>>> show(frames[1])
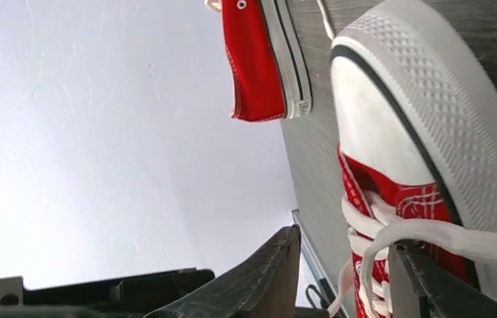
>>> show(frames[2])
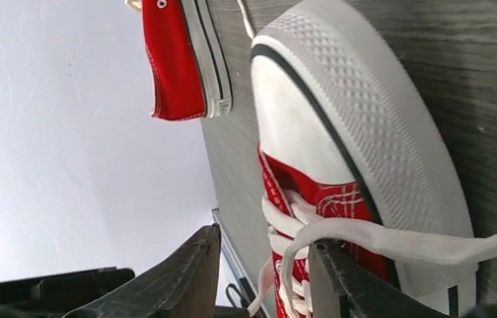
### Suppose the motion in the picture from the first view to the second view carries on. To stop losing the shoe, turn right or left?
left

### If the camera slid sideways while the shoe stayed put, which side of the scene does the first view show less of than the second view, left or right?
right

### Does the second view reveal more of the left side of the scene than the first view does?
no

